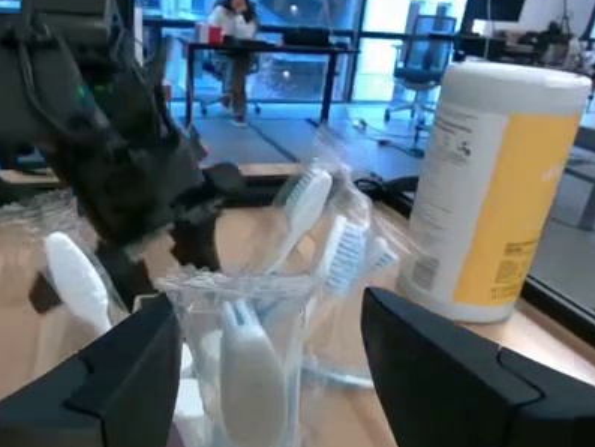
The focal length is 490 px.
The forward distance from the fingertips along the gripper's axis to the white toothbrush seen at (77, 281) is 51 mm.
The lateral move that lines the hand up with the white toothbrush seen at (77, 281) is 64 mm to the left.
